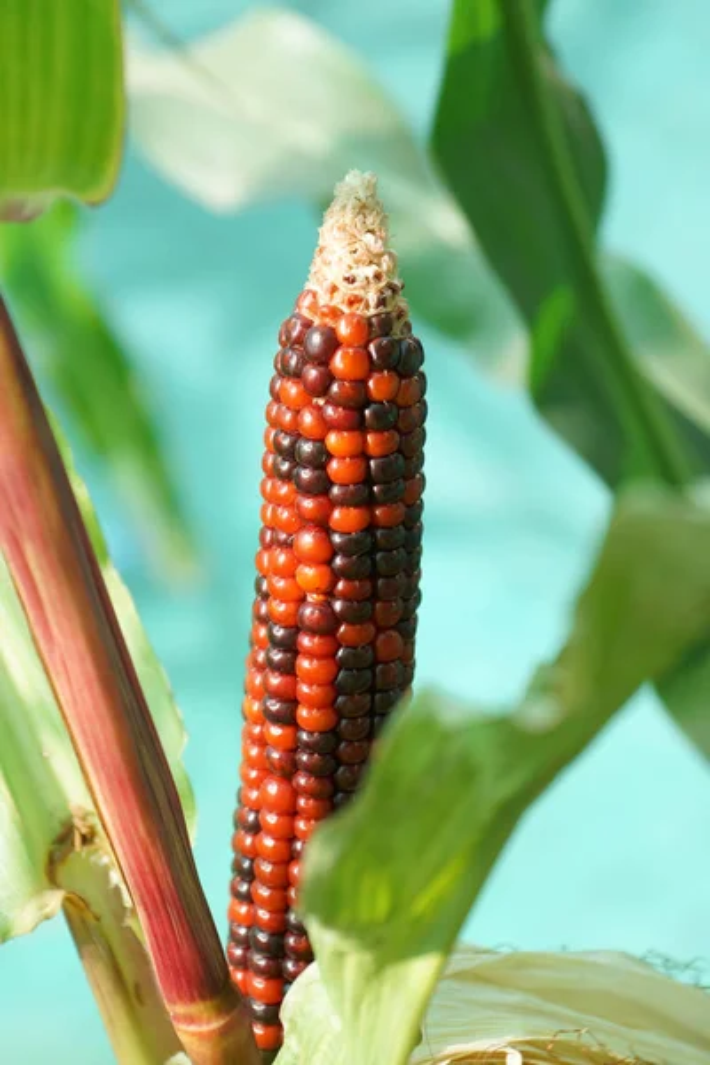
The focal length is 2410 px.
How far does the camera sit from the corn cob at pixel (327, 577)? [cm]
49.5 centimeters.
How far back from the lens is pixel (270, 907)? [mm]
532 millimeters.
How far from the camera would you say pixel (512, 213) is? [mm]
545 millimeters.
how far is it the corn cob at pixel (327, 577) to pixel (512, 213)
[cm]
10.4 centimeters.
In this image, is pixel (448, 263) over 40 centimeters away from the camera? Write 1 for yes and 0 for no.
1
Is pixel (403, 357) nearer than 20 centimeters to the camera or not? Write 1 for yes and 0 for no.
0
